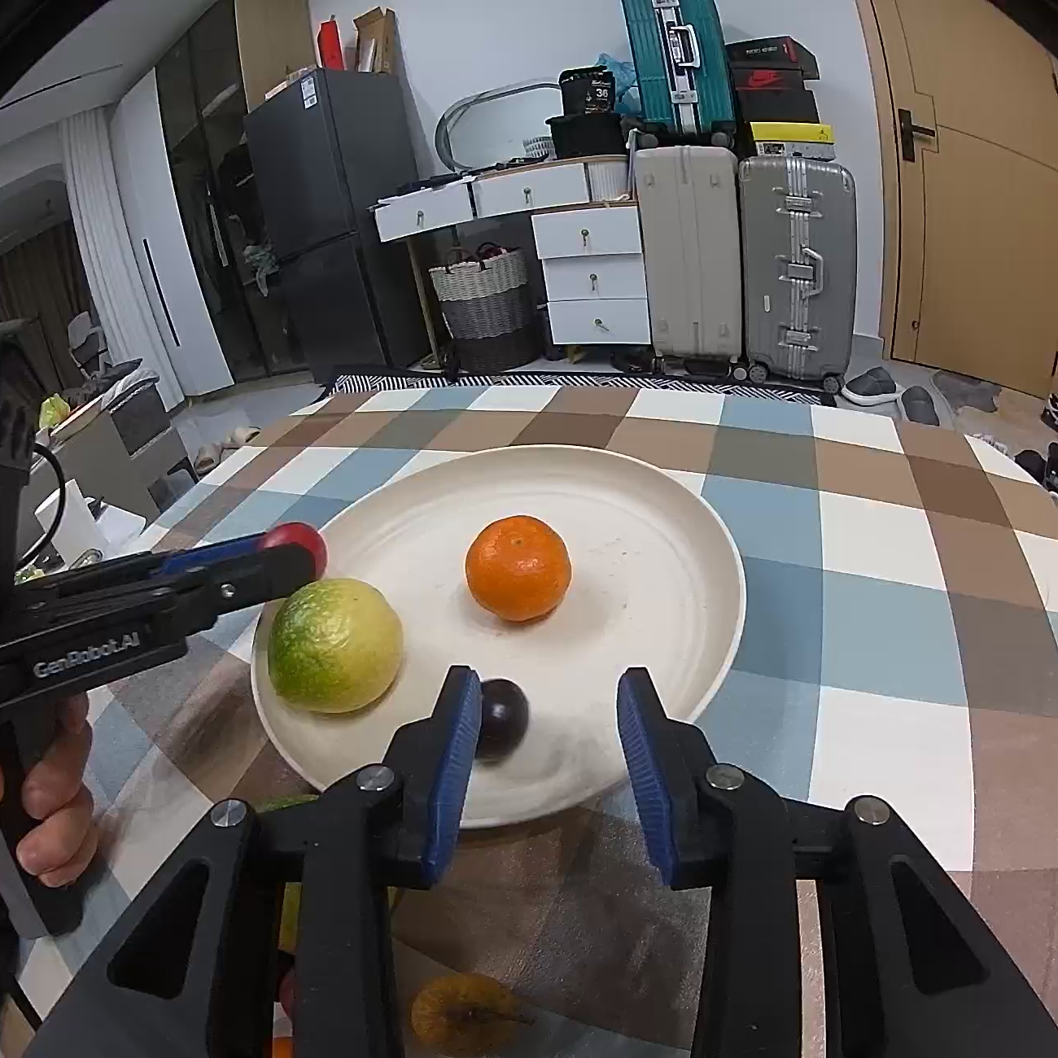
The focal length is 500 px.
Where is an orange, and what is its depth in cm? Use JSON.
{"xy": [519, 567], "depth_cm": 18.1}
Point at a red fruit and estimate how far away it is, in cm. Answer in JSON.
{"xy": [297, 539], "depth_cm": 18.0}
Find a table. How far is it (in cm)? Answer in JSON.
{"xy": [931, 570], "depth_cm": 18.7}
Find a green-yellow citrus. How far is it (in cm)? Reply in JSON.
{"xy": [334, 644], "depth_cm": 15.0}
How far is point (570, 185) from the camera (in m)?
1.212
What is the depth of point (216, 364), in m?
2.342
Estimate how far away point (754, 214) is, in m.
1.070
